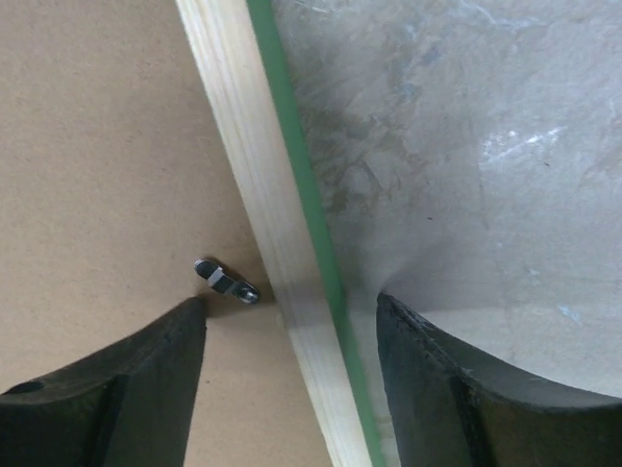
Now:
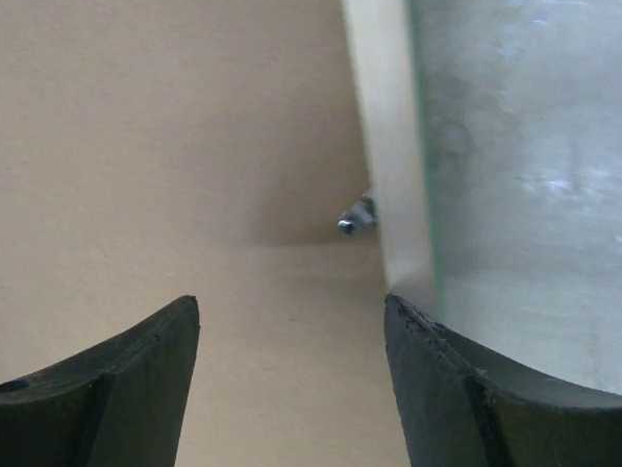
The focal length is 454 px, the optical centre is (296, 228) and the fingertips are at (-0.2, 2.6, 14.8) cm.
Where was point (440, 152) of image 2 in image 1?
[346, 194]
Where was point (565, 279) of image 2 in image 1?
[482, 312]
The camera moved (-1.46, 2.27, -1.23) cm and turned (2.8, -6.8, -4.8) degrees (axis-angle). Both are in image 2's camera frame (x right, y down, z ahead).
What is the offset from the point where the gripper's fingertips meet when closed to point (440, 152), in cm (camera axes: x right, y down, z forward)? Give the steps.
Same point in image 1: (346, 194)
Lens distortion: small
Corrected for the turn = (346, 194) rotated by (-2.8, 6.8, 4.8) degrees = (403, 222)
Disparity in y = 222 - 152 = 70 px
Pixels from centre = 222 - 228 = -6 px
Depth = (focal length * move down - pixels from centre * move ahead) / disparity = (454 * 2.27 - (-6) * (-1.23)) / 70 = (1030.58 - 7.38) / 70 = 1023.2 / 70 = 14.6 cm
Right of the camera = (x - centre x) * depth / focal length = (440 - 296) * 14.6 / 454 = 4.6 cm
Down from the camera = (y - centre y) * depth / focal length = (152 - 228) * 14.6 / 454 = -2.4 cm
Offset = (right, down, depth) - fingertips = (4.6, -2.4, 14.6) - (-0.2, 2.6, 14.8) = (4.8, -5.0, -0.2) cm
Would the fingertips close on that exact spot? no
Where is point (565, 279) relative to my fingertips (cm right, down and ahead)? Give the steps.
Same point in image 1: (482, 312)
Lens distortion: small
Corrected for the turn = (482, 312) rotated by (-2.8, 6.8, 4.8) degrees = (542, 360)
Disparity in y = 360 - 279 = 81 px
Pixels from centre = 360 - 228 = 132 px
Depth = (focal length * move down - pixels from centre * move ahead) / disparity = (454 * 2.27 - 132 * (-1.23)) / 81 = (1030.58 - (-162.36)) / 81 = 1192.94 / 81 = 14.7 cm
Right of the camera = (x - centre x) * depth / focal length = (565 - 296) * 14.7 / 454 = 8.7 cm
Down from the camera = (y - centre y) * depth / focal length = (279 - 228) * 14.7 / 454 = 1.7 cm
Offset = (right, down, depth) - fingertips = (8.7, 1.7, 14.7) - (-0.2, 2.6, 14.8) = (8.9, -0.9, -0.1) cm
Would the fingertips close on that exact spot? no
